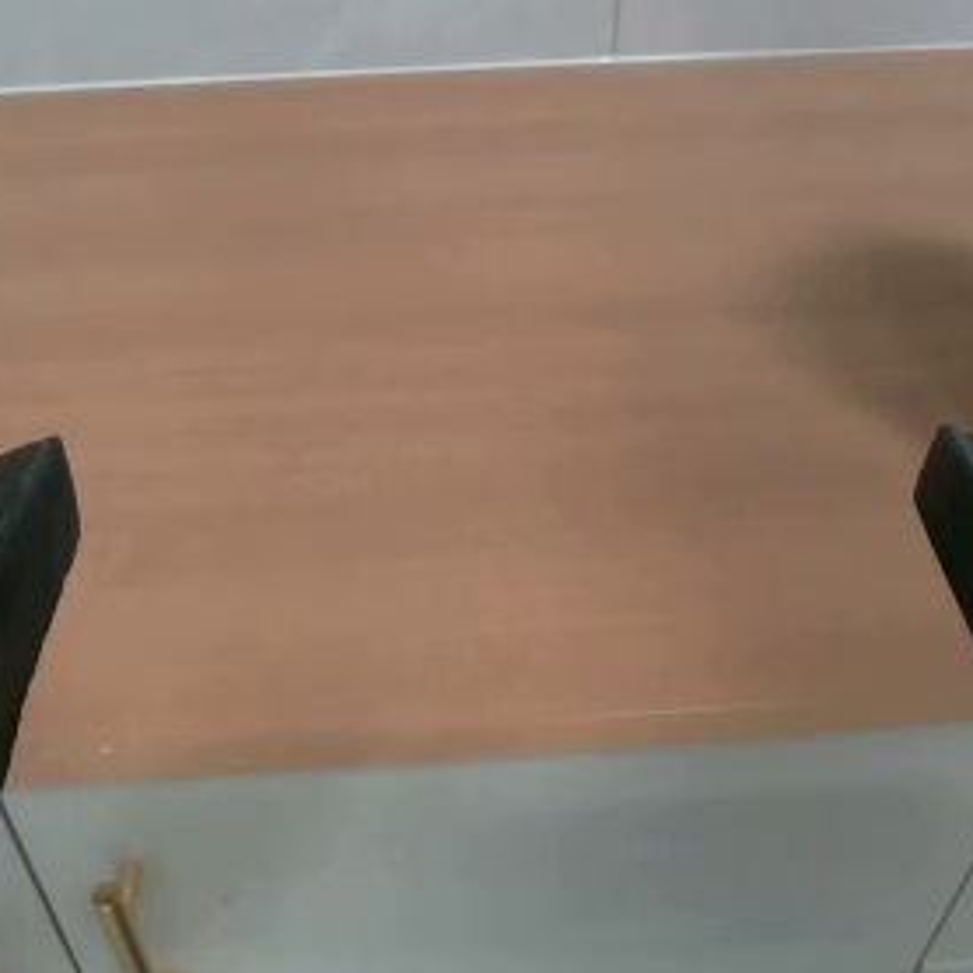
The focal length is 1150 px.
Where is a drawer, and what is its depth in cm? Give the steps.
Location: (589, 929)
Opposite edges: (83, 968), (942, 909)
Apparent span = sqrt((942 - 83)^2 + (968 - 909)^2) = 861 px
Real span ≈ 39.7 cm
Depth = focal length * real span / apparent span = 1150 * 39.7 / 861 = 53.0 cm
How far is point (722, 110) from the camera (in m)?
0.778
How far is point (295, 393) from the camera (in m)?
0.535
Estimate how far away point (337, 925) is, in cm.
48.4
